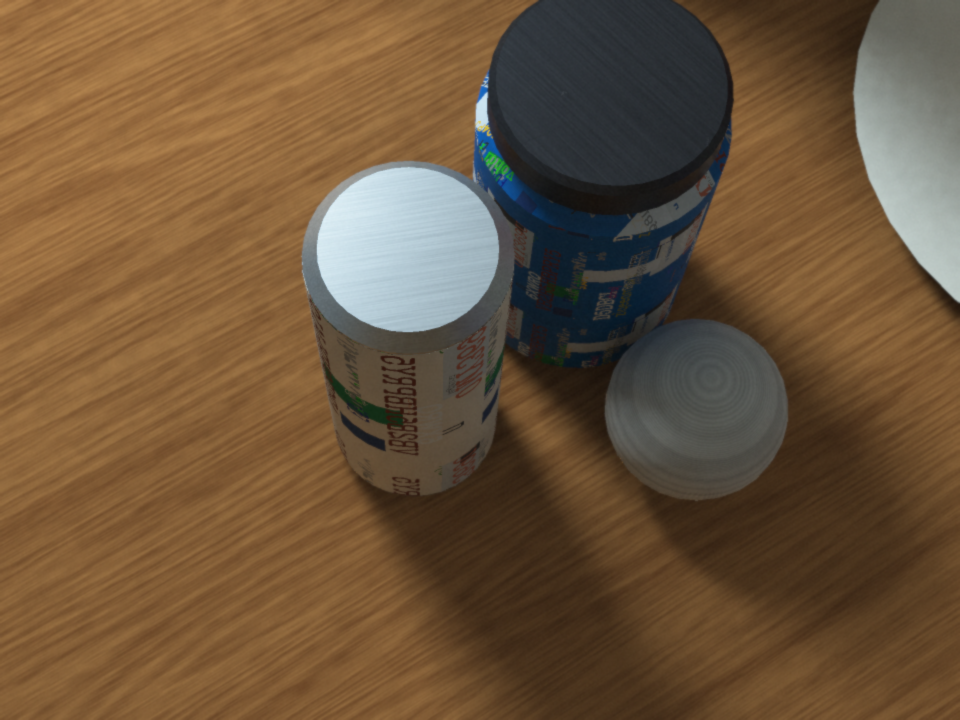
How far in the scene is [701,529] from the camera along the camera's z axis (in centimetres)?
47.8

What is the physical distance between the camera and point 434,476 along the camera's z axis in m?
0.458

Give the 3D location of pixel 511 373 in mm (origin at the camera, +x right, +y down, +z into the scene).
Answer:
(11, 5, 496)

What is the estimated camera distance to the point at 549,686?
459 millimetres

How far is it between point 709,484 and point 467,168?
151 millimetres

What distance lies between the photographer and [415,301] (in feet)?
1.177

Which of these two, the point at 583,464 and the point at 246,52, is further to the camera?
the point at 246,52

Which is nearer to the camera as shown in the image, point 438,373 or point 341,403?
point 438,373

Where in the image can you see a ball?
(696,409)

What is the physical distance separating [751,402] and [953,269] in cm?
11.0

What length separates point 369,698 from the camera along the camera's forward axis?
1.496 feet

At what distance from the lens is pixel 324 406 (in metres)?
0.490

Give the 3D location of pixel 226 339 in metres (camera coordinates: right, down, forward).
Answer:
(-0.086, -0.007, 0.498)

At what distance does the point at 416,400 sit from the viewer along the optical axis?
39.0 centimetres

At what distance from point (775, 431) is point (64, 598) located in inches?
8.95

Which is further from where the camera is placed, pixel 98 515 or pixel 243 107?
pixel 243 107

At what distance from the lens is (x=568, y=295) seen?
1.434 ft

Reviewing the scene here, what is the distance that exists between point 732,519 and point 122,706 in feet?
0.661
